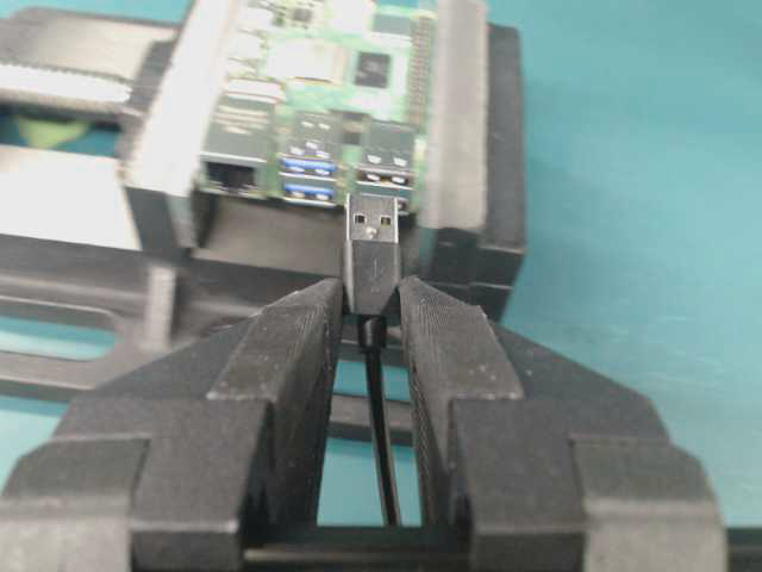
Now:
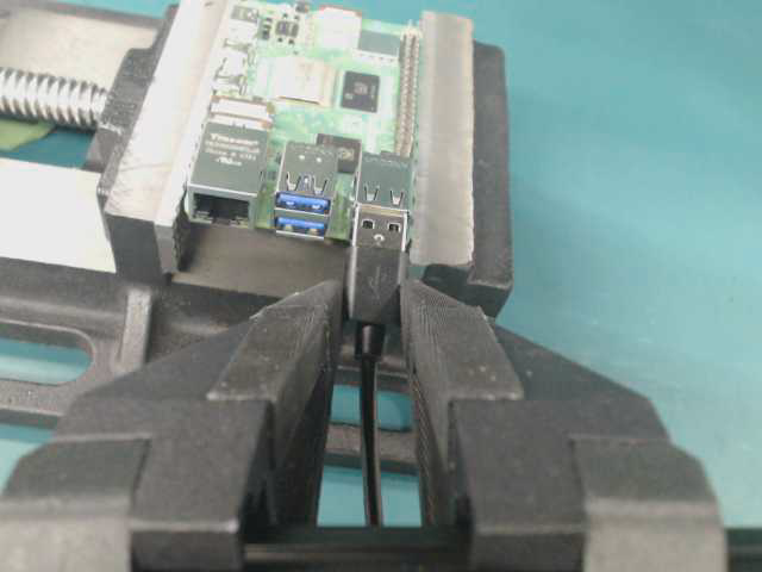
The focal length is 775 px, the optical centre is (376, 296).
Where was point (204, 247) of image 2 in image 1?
[220, 220]
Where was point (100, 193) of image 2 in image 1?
[120, 169]
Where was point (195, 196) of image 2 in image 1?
[207, 164]
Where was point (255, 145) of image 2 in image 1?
[263, 116]
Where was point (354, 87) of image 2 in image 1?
[366, 66]
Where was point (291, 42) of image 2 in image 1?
[304, 27]
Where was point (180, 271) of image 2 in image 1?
[199, 245]
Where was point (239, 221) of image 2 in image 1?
[250, 189]
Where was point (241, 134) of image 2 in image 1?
[249, 105]
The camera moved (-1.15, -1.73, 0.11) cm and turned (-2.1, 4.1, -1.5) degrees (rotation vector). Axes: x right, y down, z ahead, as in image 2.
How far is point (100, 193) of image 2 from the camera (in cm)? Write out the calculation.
Same point in image 1: (120, 169)
Lens distortion: small
Corrected for the turn = (120, 169) rotated by (2.1, -4.1, 1.5) degrees = (59, 128)
Disparity in y = 128 − 193 = -65 px
Pixels from centre = 128 − 296 = -168 px
Depth = (focal length × move down − pixels from centre × move ahead) ÷ disparity = (775 × (-1.73) − (-168) × 0.11) ÷ (-65) = (-1340.75 − (-18.48)) ÷ (-65) = -1322.27 ÷ (-65) = 20.3 cm
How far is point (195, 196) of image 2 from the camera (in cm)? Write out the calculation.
Same point in image 1: (207, 164)
Lens distortion: small
Corrected for the turn = (207, 164) rotated by (2.1, -4.1, 1.5) degrees = (150, 127)
Disparity in y = 127 − 196 = -69 px
Pixels from centre = 127 − 296 = -169 px
Depth = (focal length × move down − pixels from centre × move ahead) ÷ disparity = (775 × (-1.73) − (-169) × 0.11) ÷ (-69) = (-1340.75 − (-18.59)) ÷ (-69) = -1322.16 ÷ (-69) = 19.2 cm
